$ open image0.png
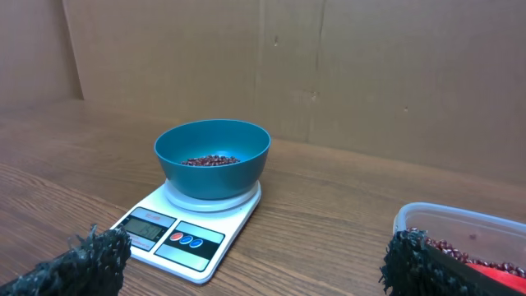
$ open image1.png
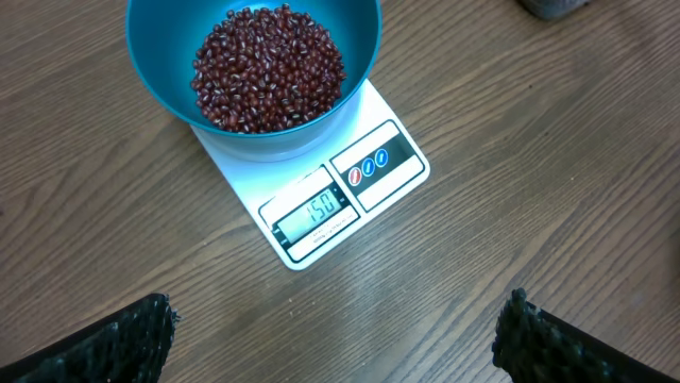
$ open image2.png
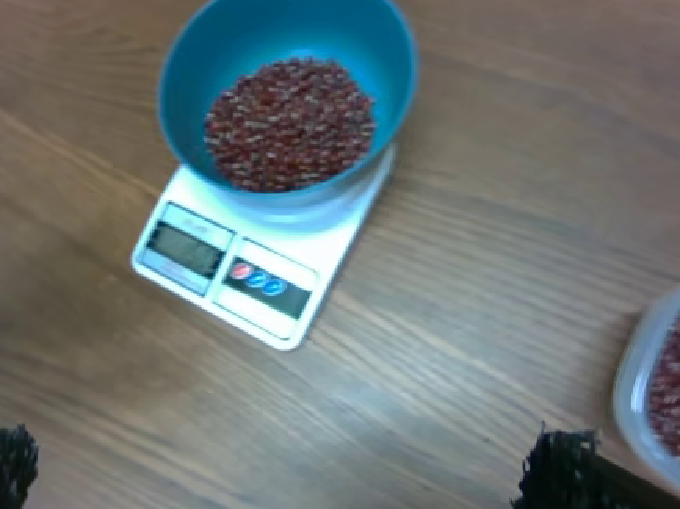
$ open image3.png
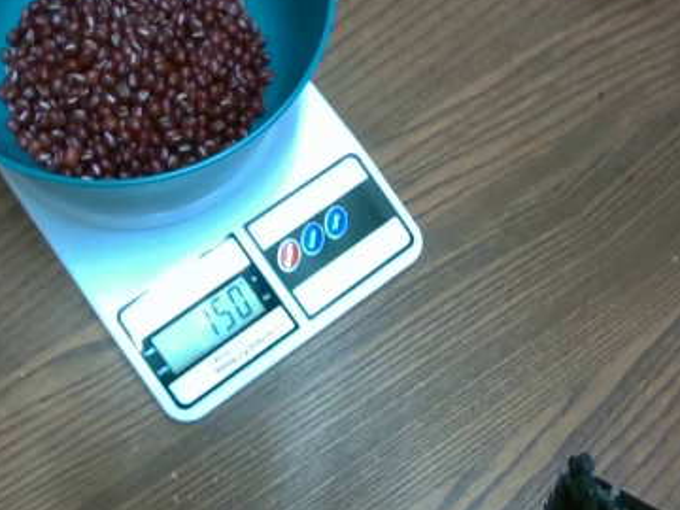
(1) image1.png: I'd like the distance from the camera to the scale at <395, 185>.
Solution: 30 cm
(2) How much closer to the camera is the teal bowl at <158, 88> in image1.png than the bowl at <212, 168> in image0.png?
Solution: 10 cm
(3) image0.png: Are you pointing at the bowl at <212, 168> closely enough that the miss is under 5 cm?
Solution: no
